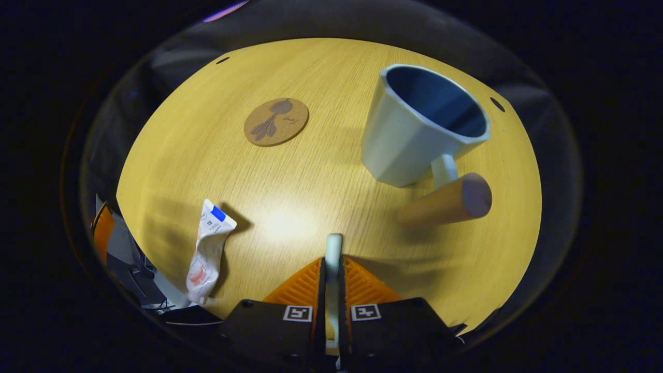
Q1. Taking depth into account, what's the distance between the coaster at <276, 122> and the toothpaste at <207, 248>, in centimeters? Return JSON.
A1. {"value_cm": 17.3}

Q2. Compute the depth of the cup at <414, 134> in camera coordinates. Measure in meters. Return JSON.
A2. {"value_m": 0.072}

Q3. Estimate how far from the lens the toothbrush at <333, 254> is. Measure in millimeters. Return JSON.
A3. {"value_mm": 131}

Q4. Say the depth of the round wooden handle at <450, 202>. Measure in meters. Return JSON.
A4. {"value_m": 0.059}

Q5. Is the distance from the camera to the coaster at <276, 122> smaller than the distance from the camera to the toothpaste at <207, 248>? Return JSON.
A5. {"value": false}

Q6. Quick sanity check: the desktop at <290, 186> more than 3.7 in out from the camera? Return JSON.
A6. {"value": true}

